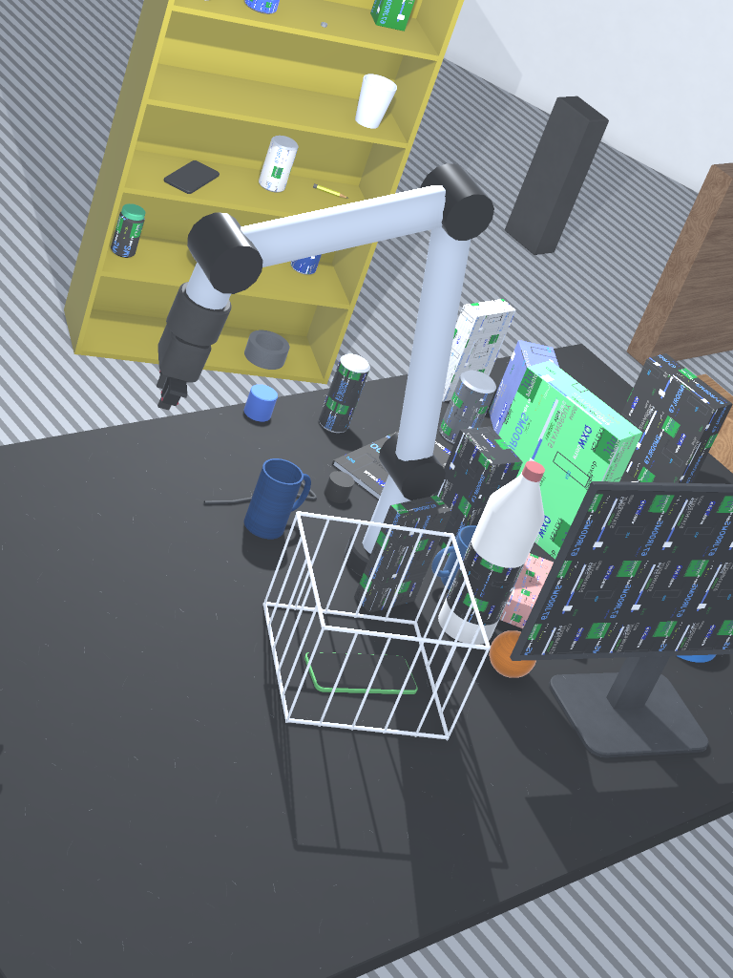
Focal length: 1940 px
How far is it from the bottle located at <496, 555> over to the box located at <401, 553>? I need it in m.
0.14 metres

Give me the depth of the box located at <401, 553>. I need it in m.
2.90 metres

camera to the cylinder located at <261, 402> distance pls
I need it in m.
3.26 metres

What's the range from the camera to the point at <709, 615>? I need it in m.
2.86 metres

Where along the depth axis is the bottle located at <496, 555>, counting from the camera? I need it in m.
2.88 metres

